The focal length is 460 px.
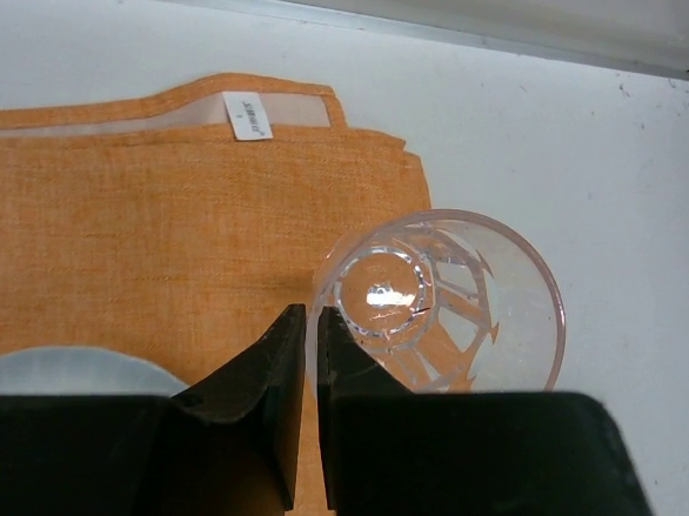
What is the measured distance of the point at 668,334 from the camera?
42.0cm

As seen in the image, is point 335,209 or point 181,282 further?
point 335,209

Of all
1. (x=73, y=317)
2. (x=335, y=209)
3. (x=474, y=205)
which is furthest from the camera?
(x=474, y=205)

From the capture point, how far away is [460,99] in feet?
1.294

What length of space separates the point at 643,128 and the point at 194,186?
17.91 inches

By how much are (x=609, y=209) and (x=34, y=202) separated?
0.456m

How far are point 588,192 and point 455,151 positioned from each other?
0.471 feet

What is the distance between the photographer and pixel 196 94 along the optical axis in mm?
298

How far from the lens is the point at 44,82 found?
0.280m

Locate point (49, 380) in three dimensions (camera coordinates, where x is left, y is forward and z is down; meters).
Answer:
(0.137, 0.210, 0.057)

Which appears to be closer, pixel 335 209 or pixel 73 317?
pixel 73 317

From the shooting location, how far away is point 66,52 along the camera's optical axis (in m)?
0.289

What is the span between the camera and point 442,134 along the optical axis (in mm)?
379

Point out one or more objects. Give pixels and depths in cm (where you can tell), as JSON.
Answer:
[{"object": "small white label", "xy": [248, 114], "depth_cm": 30.5}, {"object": "clear glass", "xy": [442, 293]}]

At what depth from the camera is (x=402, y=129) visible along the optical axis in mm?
366

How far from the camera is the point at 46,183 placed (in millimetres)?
256

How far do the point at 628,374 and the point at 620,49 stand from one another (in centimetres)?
33.3

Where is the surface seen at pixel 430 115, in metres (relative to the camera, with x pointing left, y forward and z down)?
(-0.071, 0.379, -0.117)
